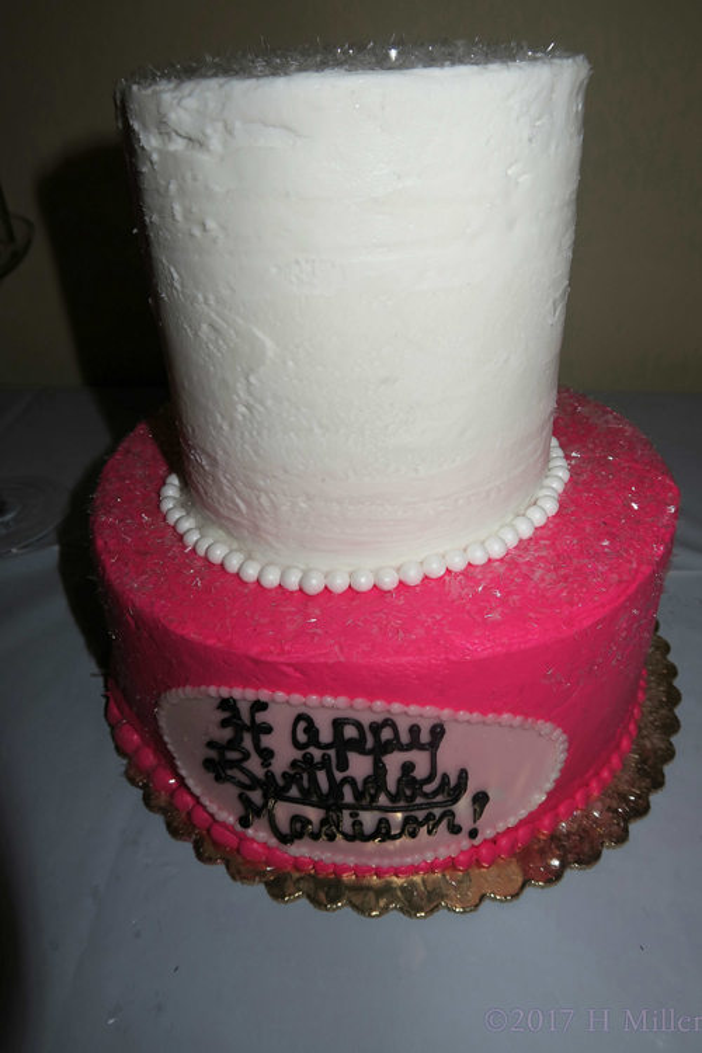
Operator: Is the two-tier cake located at column 375, row 466 less than 20 centimeters from the camera?
Robot: no
Operator: Check: the gold scalloped doily located at column 501, row 872 nearer than 30 centimeters to camera?
Robot: no
Operator: quick q: the spot at pixel column 559, row 677 farther from cam than the white frosted top tier located at column 362, row 298?
Robot: yes
Operator: The spot at pixel column 173, row 584 — depth? Use centimeters.
Robot: About 40.5 centimeters from the camera.
Operator: Depth reading at the spot at pixel column 461, row 441? Use centimeters.
Robot: Looks like 36.7 centimeters.
Operator: How distant is the white frosted top tier located at column 362, row 298 from the gold scalloped doily located at column 501, row 872? Use centimeters.
Robot: roughly 28.0 centimeters
Operator: Would you say the spot at pixel column 642, row 501 sits under 20 centimeters away from the camera?
Robot: no
Operator: distance from the spot at pixel column 461, row 441 to the spot at pixel column 173, row 584? Use centimeters.
Robot: That's roughly 14.2 centimeters.
